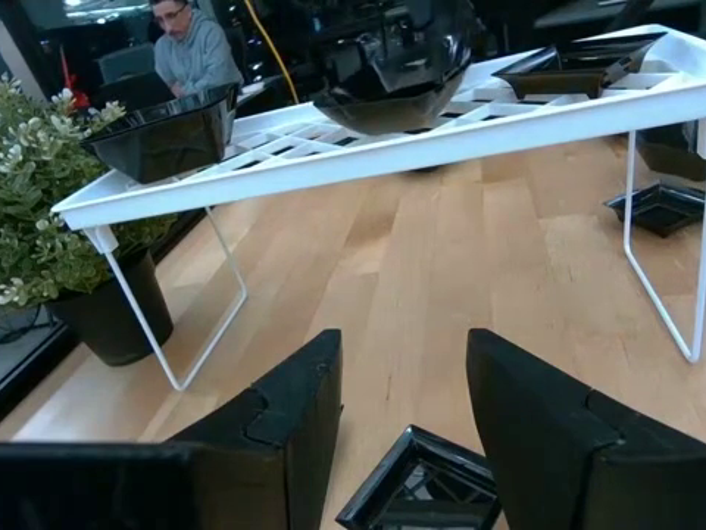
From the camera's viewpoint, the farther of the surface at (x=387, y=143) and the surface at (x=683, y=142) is the surface at (x=683, y=142).
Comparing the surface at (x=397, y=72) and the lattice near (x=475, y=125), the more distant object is the surface at (x=397, y=72).
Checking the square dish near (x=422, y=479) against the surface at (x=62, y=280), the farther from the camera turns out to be the surface at (x=62, y=280).
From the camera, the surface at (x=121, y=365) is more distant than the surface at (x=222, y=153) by 3.7 inches.
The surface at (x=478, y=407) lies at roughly 3.8 inches from the camera.
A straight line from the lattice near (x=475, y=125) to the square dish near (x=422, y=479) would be 6.6 inches long.
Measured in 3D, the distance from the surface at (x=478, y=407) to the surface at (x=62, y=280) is 12.0 inches.
